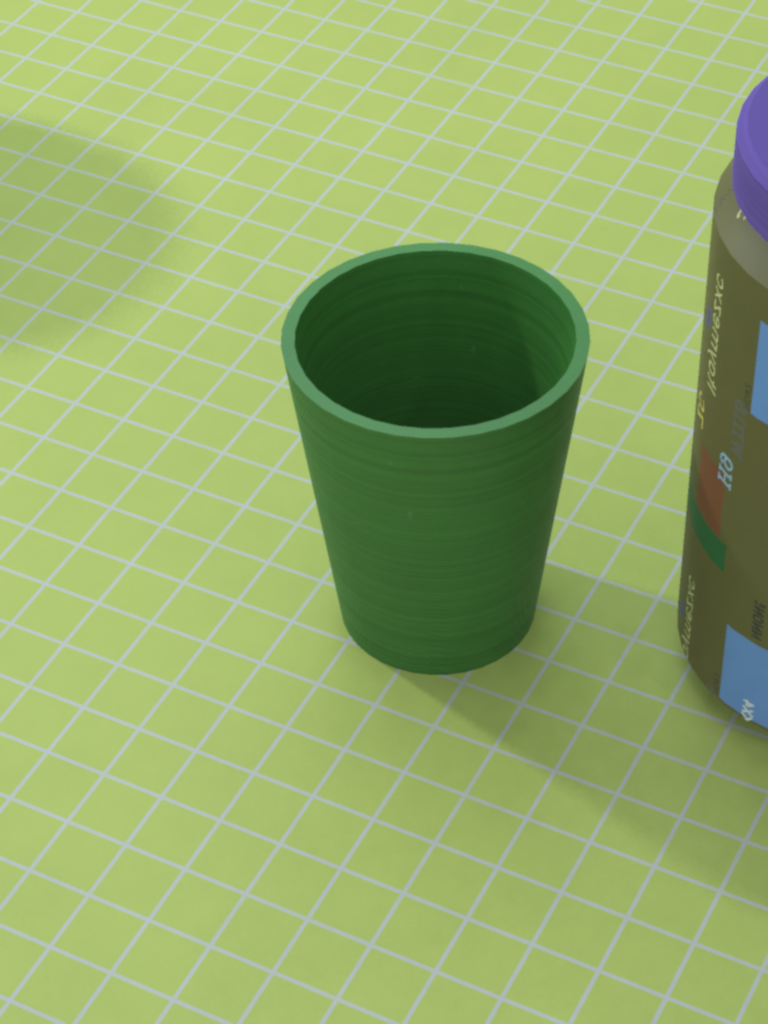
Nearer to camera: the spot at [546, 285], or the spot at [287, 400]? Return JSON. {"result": "spot at [546, 285]"}
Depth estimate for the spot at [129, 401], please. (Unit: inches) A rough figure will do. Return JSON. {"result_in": 25}
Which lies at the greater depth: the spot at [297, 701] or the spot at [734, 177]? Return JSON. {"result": "spot at [297, 701]"}
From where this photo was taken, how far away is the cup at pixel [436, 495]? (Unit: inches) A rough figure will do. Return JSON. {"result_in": 20}
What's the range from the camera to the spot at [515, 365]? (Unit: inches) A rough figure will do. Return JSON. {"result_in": 21}
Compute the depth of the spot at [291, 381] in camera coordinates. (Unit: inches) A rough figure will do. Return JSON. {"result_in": 20}
